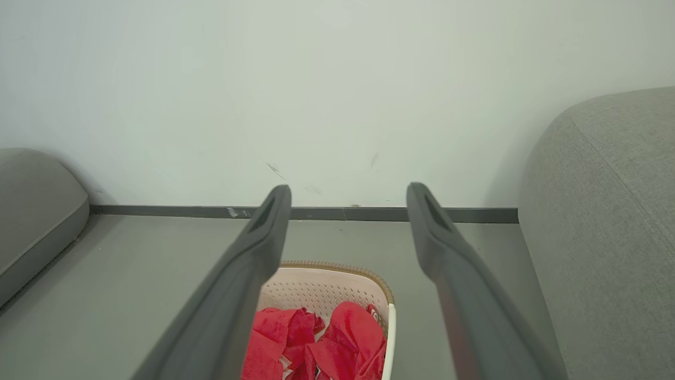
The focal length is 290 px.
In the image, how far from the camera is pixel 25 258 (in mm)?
704

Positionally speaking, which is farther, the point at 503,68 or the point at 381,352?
the point at 503,68

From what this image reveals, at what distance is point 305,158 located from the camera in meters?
0.68

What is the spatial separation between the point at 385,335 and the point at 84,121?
938mm

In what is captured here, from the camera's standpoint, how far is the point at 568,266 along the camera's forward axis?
33.3cm

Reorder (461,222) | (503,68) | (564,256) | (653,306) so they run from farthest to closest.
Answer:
(461,222) → (503,68) → (564,256) → (653,306)

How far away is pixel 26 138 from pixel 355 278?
3.884 ft

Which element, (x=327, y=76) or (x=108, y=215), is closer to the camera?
(x=327, y=76)

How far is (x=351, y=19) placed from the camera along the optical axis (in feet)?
1.52

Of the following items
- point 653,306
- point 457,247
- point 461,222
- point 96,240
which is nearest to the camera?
point 457,247

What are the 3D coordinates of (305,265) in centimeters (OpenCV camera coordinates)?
(-5.4, 13.1, 50.9)

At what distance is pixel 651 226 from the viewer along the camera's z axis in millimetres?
240

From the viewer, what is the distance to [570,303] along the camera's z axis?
0.33 metres

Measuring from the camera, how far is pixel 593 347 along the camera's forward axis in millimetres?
280

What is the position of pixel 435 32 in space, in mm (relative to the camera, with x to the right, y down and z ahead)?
(154, -248, 447)

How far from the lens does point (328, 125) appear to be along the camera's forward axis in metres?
0.61

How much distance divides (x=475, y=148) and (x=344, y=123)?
0.26 meters

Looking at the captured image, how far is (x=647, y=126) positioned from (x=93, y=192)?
1.41 meters

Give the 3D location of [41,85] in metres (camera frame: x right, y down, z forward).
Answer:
(-0.790, -0.278, 0.720)

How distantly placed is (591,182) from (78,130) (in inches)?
45.54

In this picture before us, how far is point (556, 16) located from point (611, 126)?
183mm

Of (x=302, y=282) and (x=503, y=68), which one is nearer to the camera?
(x=503, y=68)

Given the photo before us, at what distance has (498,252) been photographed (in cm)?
62.6
